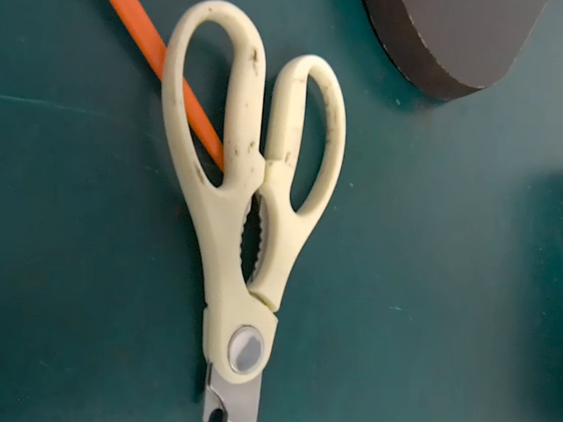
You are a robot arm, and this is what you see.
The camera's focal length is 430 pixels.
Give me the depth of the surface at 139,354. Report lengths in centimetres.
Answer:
12.9 centimetres
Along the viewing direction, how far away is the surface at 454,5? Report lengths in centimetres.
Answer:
22.7 centimetres
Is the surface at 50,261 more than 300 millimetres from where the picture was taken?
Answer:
no
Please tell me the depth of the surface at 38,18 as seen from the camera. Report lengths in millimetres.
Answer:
125 millimetres
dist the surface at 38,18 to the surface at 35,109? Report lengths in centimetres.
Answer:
2.6 centimetres
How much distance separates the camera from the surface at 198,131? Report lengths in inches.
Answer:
5.9 inches
